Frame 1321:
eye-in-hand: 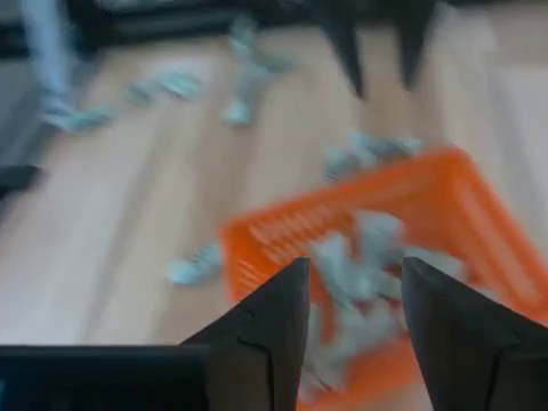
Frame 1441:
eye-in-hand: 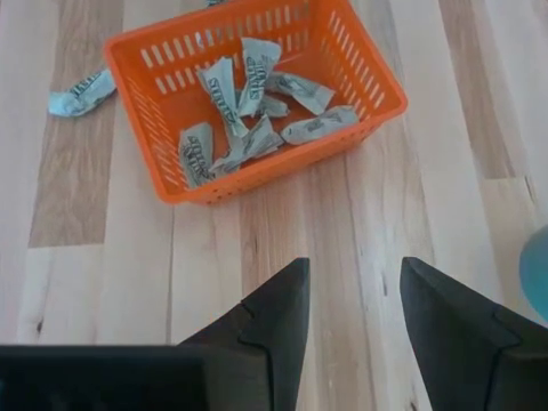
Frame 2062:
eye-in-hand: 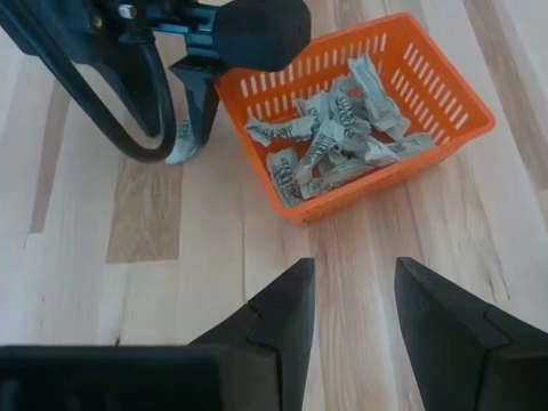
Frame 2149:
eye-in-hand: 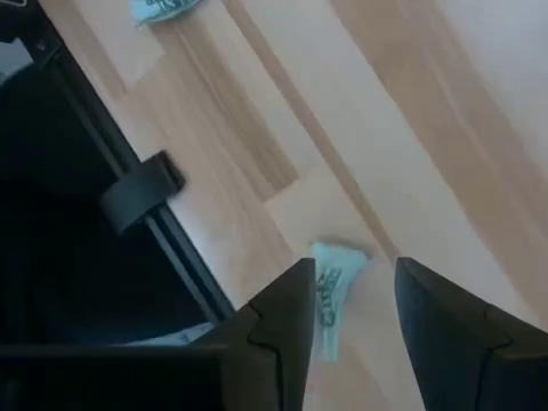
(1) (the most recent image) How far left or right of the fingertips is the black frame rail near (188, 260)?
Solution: About 92 mm left.
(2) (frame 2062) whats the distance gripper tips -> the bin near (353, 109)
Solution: Distance is 191 mm.
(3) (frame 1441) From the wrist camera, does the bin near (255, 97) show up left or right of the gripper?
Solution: I'm going with left.
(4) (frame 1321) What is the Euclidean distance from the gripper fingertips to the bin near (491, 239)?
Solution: Around 128 mm to the bin near (491, 239).
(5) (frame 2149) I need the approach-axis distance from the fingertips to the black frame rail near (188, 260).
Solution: 105 mm from the fingertips.
